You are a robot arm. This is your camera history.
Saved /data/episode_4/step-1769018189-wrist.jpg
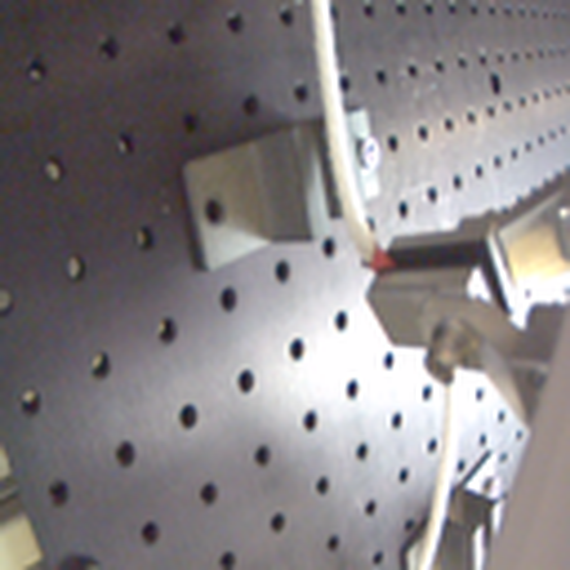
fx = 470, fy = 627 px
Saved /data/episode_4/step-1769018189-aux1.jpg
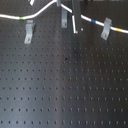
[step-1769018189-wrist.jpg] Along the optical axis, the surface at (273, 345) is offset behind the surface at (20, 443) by 2.1 in.
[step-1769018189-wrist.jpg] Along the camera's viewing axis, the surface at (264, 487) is 7.2 in out.
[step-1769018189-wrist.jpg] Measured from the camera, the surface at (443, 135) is 9.5 in away.
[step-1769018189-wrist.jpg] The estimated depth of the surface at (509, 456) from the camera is 12.0 in.
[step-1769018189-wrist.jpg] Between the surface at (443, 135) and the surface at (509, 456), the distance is 7.2 in.
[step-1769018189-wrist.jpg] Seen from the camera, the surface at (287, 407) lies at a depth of 7.4 in.
